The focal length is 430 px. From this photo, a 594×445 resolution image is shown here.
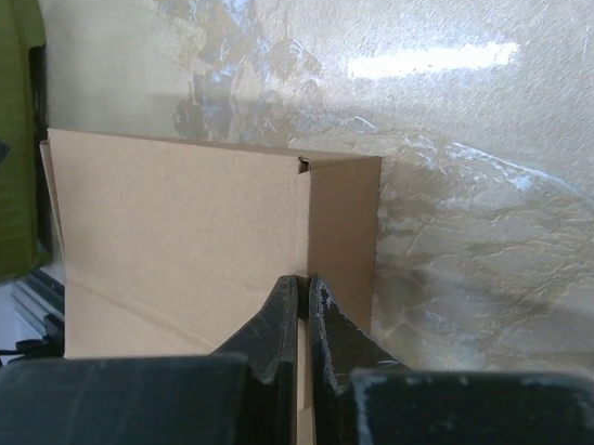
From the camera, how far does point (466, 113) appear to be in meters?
0.14

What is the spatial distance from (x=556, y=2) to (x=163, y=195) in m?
0.15

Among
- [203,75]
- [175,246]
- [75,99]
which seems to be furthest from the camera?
[75,99]

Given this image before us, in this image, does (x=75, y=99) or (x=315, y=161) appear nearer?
(x=315, y=161)

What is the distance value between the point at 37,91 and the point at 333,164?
425mm

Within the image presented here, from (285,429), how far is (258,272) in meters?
0.10

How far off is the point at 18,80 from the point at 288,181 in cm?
38.5

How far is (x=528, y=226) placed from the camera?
13.7 centimetres

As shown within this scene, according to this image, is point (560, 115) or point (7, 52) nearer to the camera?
point (560, 115)

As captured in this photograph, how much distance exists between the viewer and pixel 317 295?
0.392 feet

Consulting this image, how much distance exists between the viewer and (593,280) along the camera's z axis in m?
0.13

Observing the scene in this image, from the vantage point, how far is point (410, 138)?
16.2 cm

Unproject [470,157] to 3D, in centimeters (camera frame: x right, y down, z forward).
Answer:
(6.1, -2.3, 14.7)

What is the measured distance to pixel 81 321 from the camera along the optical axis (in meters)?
0.26

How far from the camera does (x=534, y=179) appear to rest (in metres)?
0.13

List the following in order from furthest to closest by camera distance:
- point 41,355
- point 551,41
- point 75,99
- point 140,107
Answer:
point 41,355 → point 75,99 → point 140,107 → point 551,41

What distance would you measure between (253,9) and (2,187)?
14.27 inches

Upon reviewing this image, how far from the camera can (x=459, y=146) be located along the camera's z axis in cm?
14.9

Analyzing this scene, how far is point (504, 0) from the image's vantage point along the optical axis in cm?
13.1

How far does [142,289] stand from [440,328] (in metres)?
0.14

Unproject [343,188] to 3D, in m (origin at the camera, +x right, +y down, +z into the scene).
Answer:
(0.016, -0.012, 0.150)

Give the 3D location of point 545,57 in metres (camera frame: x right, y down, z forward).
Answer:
(0.075, -0.050, 0.126)
